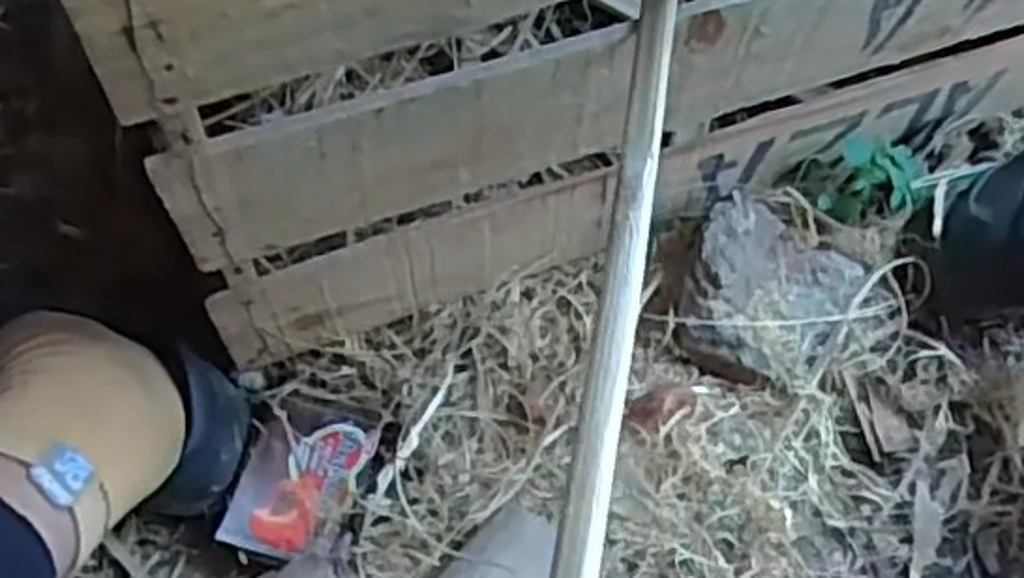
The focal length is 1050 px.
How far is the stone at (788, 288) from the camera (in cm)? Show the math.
Opposite edges: (701, 224), (888, 343)
Physical span ≈ 12.6 cm
Span in pixels = √((888 − 701)² + (343 − 224)²) = 222 px
Depth = focal length × physical span / span in pixels = 1050 × 12.6 / 222 = 59.6 cm
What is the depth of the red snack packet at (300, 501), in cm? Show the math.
Opposite edges: (334, 404), (272, 558)
Physical span ≈ 8.9 cm
Span in pixels = √((334 − 272)² + (558 − 404)²) = 166 px
Depth = focal length × physical span / span in pixels = 1050 × 8.9 / 166 = 56.3 cm
